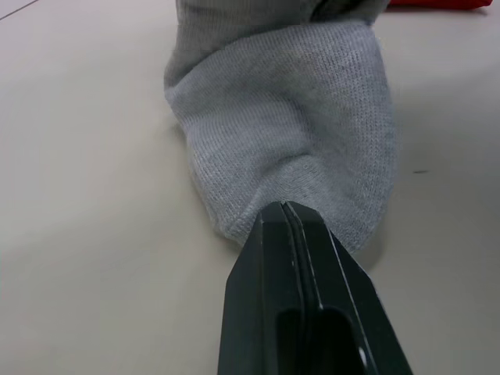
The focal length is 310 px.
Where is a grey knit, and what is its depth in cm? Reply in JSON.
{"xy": [278, 98], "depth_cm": 11.0}
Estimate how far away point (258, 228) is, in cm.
7.9
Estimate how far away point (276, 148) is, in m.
0.108
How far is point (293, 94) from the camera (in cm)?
10.6
